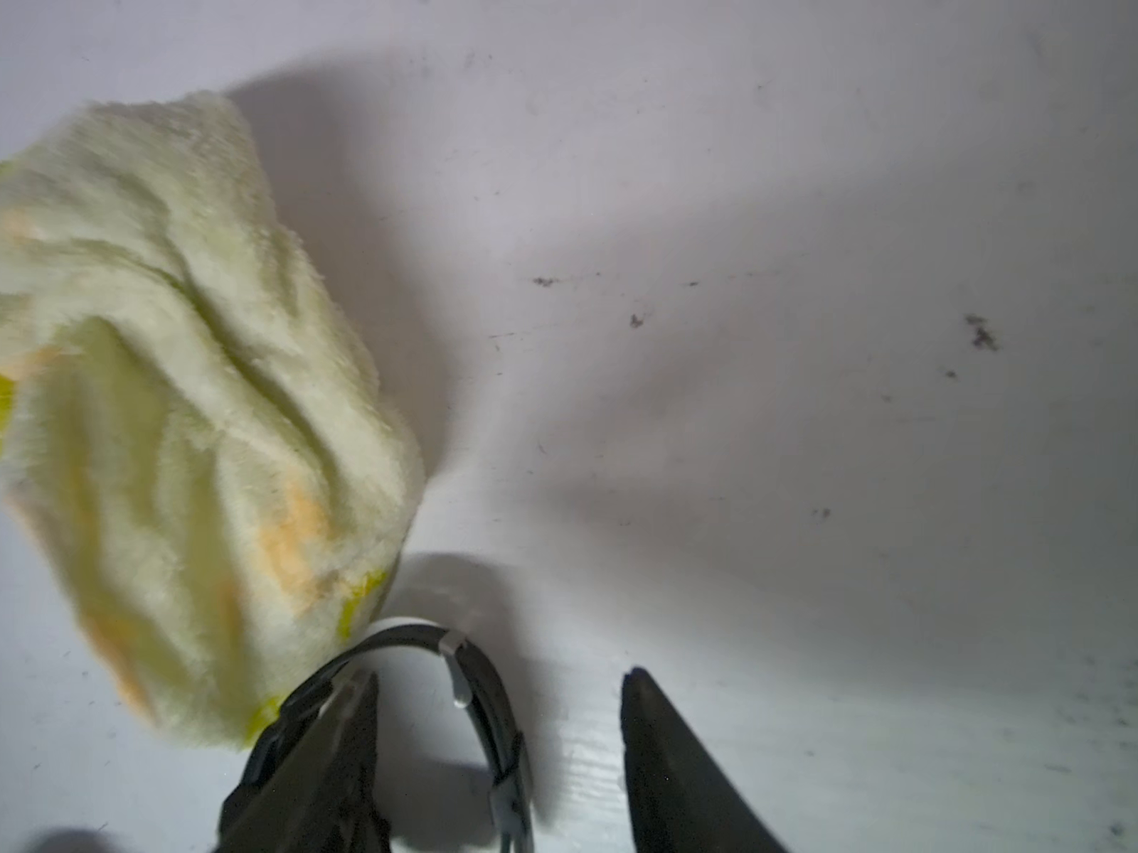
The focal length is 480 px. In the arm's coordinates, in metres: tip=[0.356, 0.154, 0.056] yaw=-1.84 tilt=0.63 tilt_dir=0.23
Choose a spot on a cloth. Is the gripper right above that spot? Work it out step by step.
Cloth: pixel (154, 368)
Going straight down, the gripper lands at: (553, 624)
Error right in the picture ≈ -0.088 m
Error up in the picture ≈ 0.064 m
Picture right, in the arm's axes = (cos(yaw), sin(yaw)) = (cos(-1.84), sin(-1.84)) = (-0.266, -0.964)
Picture up, in the arm's axes = (-sin(yaw), cos(yaw)) = (0.964, -0.266)
Move = error right * picture right + error up * picture up = -0.088 * (-0.266, -0.964) + 0.064 * (0.964, -0.266) = (0.085, 0.068) m
Target = tip + move = (0.356, 0.154) + (0.085, 0.068) = (0.441, 0.222) m
Distance to move = sqrt(0.085^2 + 0.068^2) = 0.109 m
Lined up (within 0.02 m)? 0.109 >= 0.02, so no
